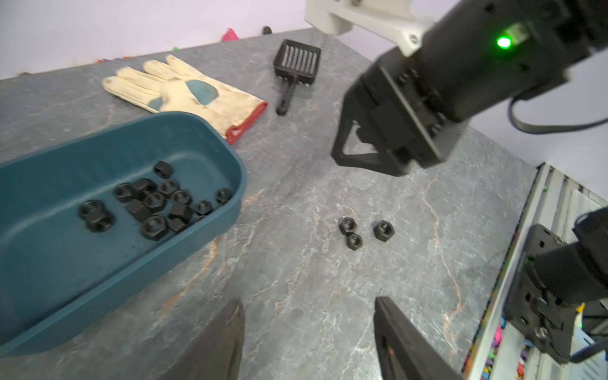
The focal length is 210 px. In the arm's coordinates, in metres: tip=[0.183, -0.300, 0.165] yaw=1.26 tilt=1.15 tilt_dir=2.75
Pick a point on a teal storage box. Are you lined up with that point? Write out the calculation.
Teal storage box: at (70, 272)
Where the gripper would land, going straight down: (279, 341)
Offset right in the image ~ -0.213 m
Offset up in the image ~ 0.050 m
Image right, in the arm's axes = (cos(yaw), sin(yaw)) = (cos(1.26), sin(1.26)) = (0.306, 0.952)
Image up, in the arm's axes = (-sin(yaw), cos(yaw)) = (-0.952, 0.306)
Move = offset right * image right + offset up * image up = -0.213 * (0.306, 0.952) + 0.050 * (-0.952, 0.306) = (-0.113, -0.187) m
Goal = tip + move = (0.183, -0.300) + (-0.113, -0.187) = (0.070, -0.487) m
Length of the move = sqrt((-0.113)**2 + (-0.187)**2) = 0.218 m
Lined up (within 0.02 m)? 0.218 >= 0.02, so no
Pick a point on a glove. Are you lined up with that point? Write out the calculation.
Glove: at (174, 87)
Where the gripper would land, going straight down: (279, 341)
Offset right in the image ~ -0.208 m
Offset up in the image ~ 0.332 m
Image right, in the arm's axes = (cos(yaw), sin(yaw)) = (cos(1.26), sin(1.26)) = (0.306, 0.952)
Image up, in the arm's axes = (-sin(yaw), cos(yaw)) = (-0.952, 0.306)
Move = offset right * image right + offset up * image up = -0.208 * (0.306, 0.952) + 0.332 * (-0.952, 0.306) = (-0.380, -0.096) m
Goal = tip + move = (0.183, -0.300) + (-0.380, -0.096) = (-0.197, -0.396) m
Length of the move = sqrt((-0.380)**2 + (-0.096)**2) = 0.392 m
Lined up (within 0.02 m)? 0.392 >= 0.02, so no
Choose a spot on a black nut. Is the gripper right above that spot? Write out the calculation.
Black nut: at (383, 230)
Where the gripper would land, going straight down: (279, 341)
Offset right in the image ~ 0.137 m
Offset up in the image ~ 0.124 m
Image right, in the arm's axes = (cos(yaw), sin(yaw)) = (cos(1.26), sin(1.26)) = (0.306, 0.952)
Image up, in the arm's axes = (-sin(yaw), cos(yaw)) = (-0.952, 0.306)
Move = offset right * image right + offset up * image up = 0.137 * (0.306, 0.952) + 0.124 * (-0.952, 0.306) = (-0.076, 0.168) m
Goal = tip + move = (0.183, -0.300) + (-0.076, 0.168) = (0.107, -0.132) m
Length of the move = sqrt((-0.076)**2 + 0.168**2) = 0.184 m
Lined up (within 0.02 m)? 0.184 >= 0.02, so no
